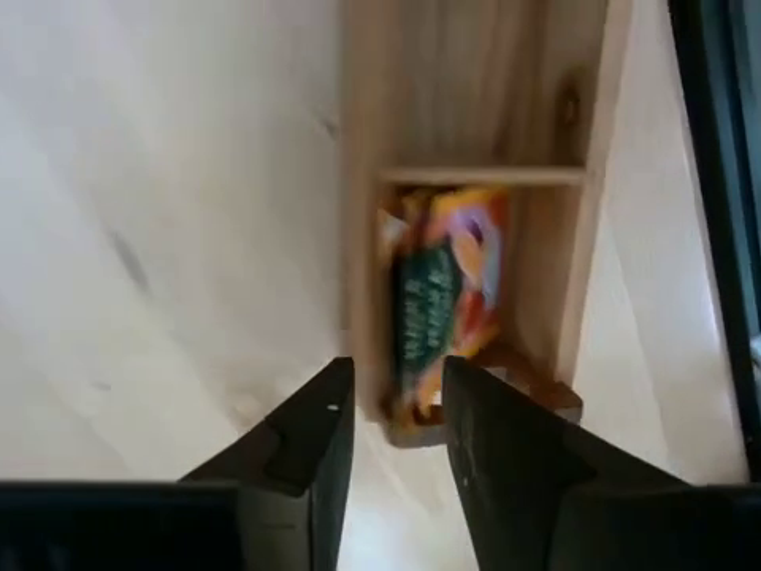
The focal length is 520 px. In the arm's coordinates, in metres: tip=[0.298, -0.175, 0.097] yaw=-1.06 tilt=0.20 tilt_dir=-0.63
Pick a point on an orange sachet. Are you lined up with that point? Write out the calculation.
Orange sachet: at (451, 298)
Where the gripper would land: (362, 314)
Error right in the image ~ 0.027 m
Error up in the image ~ 0.003 m
Image right, in the arm's axes = (cos(yaw), sin(yaw)) = (cos(-1.06), sin(-1.06)) = (0.489, -0.872)
Image up, in the arm's axes = (-sin(yaw), cos(yaw)) = (0.872, 0.489)
Move = error right * image right + error up * image up = 0.027 * (0.489, -0.872) + 0.003 * (0.872, 0.489) = (0.016, -0.022) m
Goal = tip + move = (0.298, -0.175) + (0.016, -0.022) = (0.314, -0.197) m
Distance to move = sqrt(0.016**2 + (-0.022)**2) = 0.027 m
Lined up (within 0.02 m)? 0.027 >= 0.02, so no
